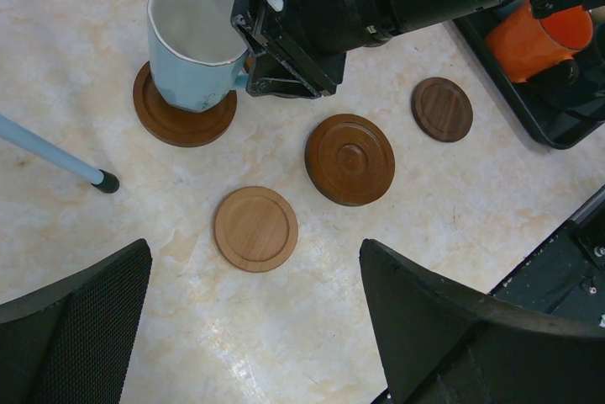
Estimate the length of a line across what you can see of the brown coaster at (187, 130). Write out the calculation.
Physical size ~ 10.3 cm
Edge pixels: (133, 94), (227, 126)
Size in the image = sqrt((227 - 133)**2 + (126 - 94)**2) = 99 px
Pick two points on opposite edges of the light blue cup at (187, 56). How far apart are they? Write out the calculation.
Physical size ~ 7.8 cm
Edge pixels: (149, 56), (246, 56)
Size in the image = 246 - 149 = 97 px
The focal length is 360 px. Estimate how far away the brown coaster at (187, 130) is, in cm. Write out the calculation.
Distance = focal length * physical size / size in the image = 360 * 10.3 / 99 = 37.5 cm
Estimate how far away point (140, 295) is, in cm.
13.6
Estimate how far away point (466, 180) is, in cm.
46.0
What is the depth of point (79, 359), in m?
0.09
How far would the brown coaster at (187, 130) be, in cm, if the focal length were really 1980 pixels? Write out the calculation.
Distance = focal length * physical size / size in the image = 1980 * 10.3 / 99 = 206.0 cm
